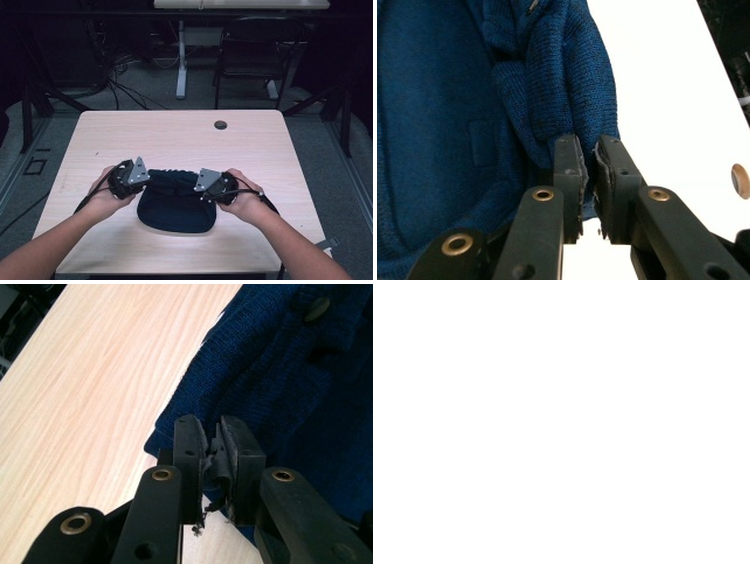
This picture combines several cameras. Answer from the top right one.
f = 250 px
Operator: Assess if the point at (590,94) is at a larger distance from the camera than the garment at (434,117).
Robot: nope
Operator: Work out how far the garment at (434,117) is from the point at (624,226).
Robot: 14.8 cm
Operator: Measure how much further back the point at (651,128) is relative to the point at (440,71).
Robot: 10.6 cm
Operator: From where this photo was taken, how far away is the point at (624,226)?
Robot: 8.1 cm
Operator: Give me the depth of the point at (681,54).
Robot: 36.5 cm
